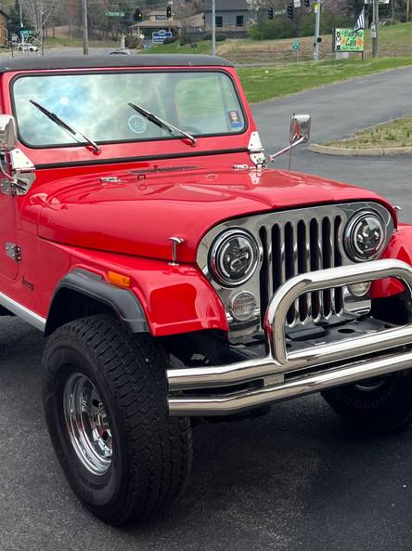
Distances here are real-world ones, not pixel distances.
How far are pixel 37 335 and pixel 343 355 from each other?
339 cm

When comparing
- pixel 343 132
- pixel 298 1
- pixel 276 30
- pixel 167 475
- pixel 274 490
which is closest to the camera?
pixel 167 475

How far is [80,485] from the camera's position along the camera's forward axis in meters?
3.48

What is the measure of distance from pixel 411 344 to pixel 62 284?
1553 millimetres

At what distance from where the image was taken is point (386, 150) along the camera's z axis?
14430 millimetres

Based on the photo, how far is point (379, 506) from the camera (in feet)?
11.5

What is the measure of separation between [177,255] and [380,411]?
163 centimetres

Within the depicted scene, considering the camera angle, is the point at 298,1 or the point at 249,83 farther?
the point at 298,1

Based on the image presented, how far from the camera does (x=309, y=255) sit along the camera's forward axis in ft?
11.0

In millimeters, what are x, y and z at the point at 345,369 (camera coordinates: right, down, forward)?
(567, 380, 3154)

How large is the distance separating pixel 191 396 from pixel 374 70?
1327 inches

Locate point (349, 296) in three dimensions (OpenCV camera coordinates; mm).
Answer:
(670, 99, 3614)

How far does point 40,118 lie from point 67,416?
1.70 m

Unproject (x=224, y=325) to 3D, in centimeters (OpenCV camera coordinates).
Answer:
(7, 20, 307)

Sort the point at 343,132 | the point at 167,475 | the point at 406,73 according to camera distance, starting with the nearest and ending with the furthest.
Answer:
the point at 167,475, the point at 343,132, the point at 406,73

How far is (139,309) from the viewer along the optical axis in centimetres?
298

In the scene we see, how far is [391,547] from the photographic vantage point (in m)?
3.21

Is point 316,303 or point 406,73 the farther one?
point 406,73

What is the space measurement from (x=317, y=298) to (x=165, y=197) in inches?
33.0

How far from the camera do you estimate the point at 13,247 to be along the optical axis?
13.8ft

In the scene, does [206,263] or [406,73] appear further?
[406,73]

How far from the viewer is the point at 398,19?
7703 cm

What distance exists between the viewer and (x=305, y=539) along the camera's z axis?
3.27m
